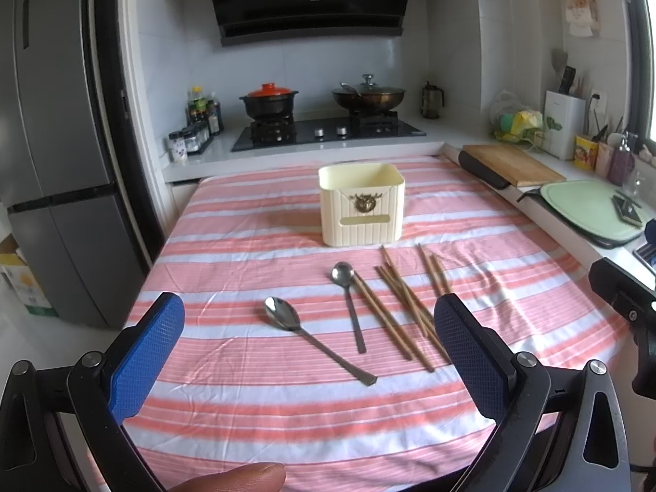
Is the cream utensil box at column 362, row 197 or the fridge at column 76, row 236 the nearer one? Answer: the cream utensil box
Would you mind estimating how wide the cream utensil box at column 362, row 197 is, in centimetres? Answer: 15.5 centimetres
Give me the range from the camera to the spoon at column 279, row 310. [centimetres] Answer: 42.0 centimetres
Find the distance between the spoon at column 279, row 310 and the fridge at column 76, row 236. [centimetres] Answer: 109.1 centimetres
